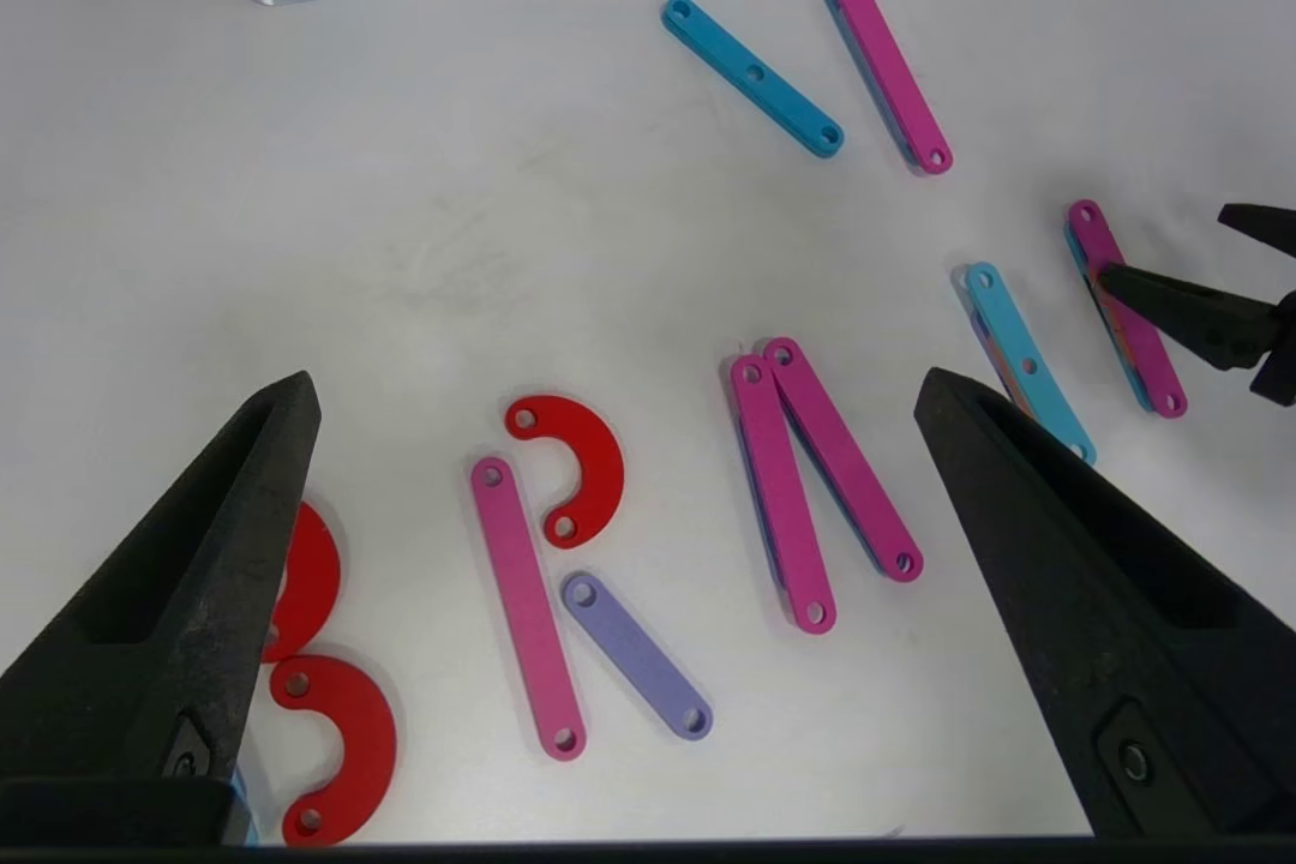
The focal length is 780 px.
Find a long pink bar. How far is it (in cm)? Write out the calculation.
Position in the image: (760, 412)
Edge pixels: (743, 357), (817, 633)
Size in the image = sqrt((817 - 743)^2 + (633 - 357)^2) = 286 px
Actual size: about 12.9 cm
Distance from the camera = focal length * actual size / size in the image = 780 * 12.9 / 286 = 35.2 cm
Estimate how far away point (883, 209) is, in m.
0.412
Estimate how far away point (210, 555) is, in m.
0.086
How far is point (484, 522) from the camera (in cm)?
32.7
